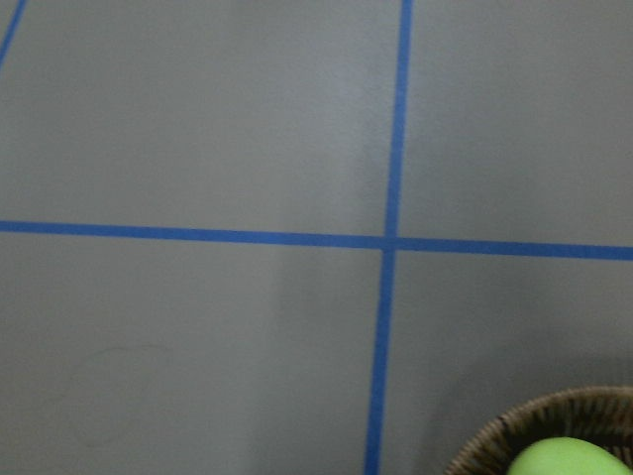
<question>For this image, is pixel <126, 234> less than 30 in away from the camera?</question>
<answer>Yes.</answer>
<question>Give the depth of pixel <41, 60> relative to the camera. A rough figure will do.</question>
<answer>0.41 m.</answer>
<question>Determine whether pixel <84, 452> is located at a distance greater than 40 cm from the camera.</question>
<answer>No.</answer>
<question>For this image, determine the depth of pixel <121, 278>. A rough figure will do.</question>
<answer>0.35 m.</answer>
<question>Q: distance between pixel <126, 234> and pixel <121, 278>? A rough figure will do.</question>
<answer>0.03 m.</answer>
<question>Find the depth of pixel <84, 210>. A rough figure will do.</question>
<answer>0.36 m.</answer>
